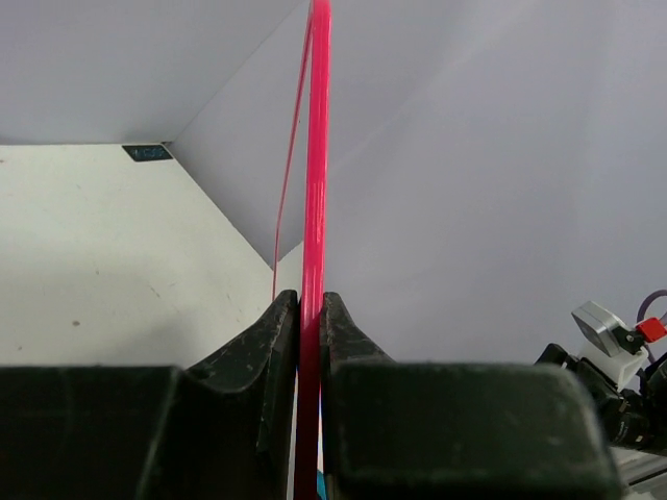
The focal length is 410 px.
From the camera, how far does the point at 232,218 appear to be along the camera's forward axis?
2.641ft

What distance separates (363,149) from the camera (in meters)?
0.726

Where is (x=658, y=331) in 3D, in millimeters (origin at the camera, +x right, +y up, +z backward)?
(298, -70, -362)

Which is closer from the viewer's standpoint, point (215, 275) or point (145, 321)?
point (145, 321)

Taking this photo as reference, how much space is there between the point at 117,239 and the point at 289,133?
1.206 feet

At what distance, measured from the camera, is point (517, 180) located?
2.255 feet

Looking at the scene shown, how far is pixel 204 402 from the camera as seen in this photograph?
0.143ft

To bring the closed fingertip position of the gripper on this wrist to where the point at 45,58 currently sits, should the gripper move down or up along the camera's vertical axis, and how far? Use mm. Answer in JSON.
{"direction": "up", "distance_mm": 216}

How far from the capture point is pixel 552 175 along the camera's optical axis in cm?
67.3

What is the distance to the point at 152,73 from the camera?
0.560 metres

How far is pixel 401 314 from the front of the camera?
0.787 meters

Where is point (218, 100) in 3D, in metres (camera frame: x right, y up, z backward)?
(-0.199, 0.285, -0.755)

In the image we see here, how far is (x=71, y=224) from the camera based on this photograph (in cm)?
46.1

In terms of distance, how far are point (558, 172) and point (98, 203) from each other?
2.281 ft

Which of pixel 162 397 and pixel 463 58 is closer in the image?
pixel 162 397

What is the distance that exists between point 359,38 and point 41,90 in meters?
0.475

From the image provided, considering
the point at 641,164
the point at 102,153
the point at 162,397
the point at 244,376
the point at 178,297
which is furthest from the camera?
the point at 641,164

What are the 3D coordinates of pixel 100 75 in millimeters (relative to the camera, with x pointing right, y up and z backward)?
(-273, 216, -490)

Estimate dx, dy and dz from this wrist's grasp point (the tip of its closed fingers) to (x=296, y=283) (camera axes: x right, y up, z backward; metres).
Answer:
(-0.052, -0.041, -0.651)

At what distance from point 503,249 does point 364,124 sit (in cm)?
33.0

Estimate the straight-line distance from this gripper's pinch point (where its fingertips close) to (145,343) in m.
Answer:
0.352

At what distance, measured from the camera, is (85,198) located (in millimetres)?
506

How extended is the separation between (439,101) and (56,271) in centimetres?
60.2

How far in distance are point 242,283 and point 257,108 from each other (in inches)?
12.79

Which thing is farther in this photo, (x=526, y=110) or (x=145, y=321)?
(x=526, y=110)

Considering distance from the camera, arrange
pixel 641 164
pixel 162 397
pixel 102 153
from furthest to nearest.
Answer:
pixel 641 164
pixel 102 153
pixel 162 397

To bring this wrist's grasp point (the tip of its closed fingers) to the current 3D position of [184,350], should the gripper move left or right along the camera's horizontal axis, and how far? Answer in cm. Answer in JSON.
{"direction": "left", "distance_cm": 15.8}
